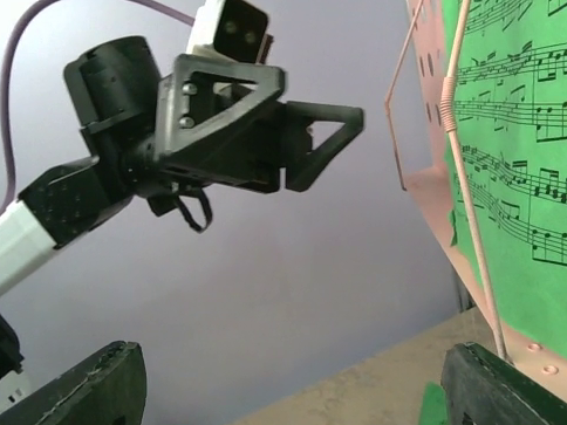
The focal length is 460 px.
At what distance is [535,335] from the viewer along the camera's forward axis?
155mm

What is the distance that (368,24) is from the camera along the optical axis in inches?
34.17

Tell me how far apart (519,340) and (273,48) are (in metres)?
0.743

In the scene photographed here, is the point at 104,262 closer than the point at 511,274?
No

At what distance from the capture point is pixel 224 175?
0.298 m

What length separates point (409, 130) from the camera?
93.9cm

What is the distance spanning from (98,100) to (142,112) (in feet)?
0.121

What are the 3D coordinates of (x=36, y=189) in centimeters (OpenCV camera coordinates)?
(-20.4, -1.9, 38.0)

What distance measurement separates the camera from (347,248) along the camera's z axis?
93.2 centimetres

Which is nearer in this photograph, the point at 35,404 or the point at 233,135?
the point at 35,404

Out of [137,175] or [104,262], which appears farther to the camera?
[104,262]

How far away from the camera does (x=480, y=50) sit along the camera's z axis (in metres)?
0.206

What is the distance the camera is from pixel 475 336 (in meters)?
0.897

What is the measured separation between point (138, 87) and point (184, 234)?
19.17 inches

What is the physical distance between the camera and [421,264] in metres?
1.000

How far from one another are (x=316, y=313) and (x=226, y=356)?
0.196 m

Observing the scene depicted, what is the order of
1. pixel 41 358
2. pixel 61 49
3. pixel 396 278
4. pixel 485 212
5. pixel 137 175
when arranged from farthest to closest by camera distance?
pixel 396 278 > pixel 41 358 > pixel 61 49 > pixel 137 175 > pixel 485 212

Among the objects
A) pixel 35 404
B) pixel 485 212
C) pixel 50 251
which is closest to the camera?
pixel 35 404

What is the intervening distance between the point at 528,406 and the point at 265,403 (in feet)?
3.039

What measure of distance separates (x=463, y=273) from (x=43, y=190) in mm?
328

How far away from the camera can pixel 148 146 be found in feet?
1.156

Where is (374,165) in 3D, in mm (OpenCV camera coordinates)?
(184, -95, 925)

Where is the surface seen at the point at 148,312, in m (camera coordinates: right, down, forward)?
(-0.239, 0.176, 0.816)
